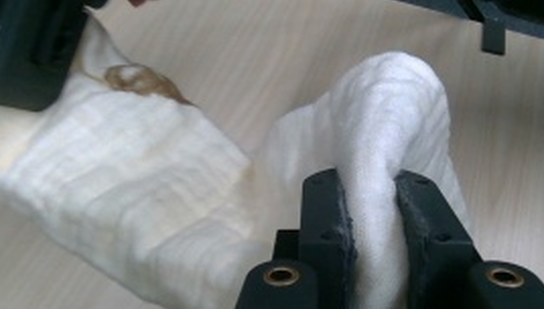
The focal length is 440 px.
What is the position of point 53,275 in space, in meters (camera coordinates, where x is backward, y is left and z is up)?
(-0.275, 0.128, -0.072)

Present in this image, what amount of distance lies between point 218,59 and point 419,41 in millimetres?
180

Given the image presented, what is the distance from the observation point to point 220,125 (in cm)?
34.1

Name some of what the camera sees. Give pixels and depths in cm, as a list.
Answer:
- cloth (384, 139): 10.3 cm

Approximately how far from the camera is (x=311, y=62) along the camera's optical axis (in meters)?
0.38

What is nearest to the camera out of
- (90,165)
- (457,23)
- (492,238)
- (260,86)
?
(90,165)

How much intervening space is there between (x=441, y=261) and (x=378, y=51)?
0.34 m

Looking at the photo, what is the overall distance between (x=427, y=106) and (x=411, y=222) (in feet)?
0.14

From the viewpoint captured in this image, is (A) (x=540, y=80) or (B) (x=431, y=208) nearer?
(B) (x=431, y=208)

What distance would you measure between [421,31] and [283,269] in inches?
15.02

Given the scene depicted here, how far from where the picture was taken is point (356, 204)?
0.307ft

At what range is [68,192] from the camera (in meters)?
0.13

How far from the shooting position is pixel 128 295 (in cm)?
26.5

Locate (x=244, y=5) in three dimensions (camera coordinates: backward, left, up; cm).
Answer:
(-42.5, 2.4, 13.8)

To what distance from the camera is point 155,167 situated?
0.15 meters

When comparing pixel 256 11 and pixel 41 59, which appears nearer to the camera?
pixel 41 59

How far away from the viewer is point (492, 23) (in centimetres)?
41.1

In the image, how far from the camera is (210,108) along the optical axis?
1.150 ft
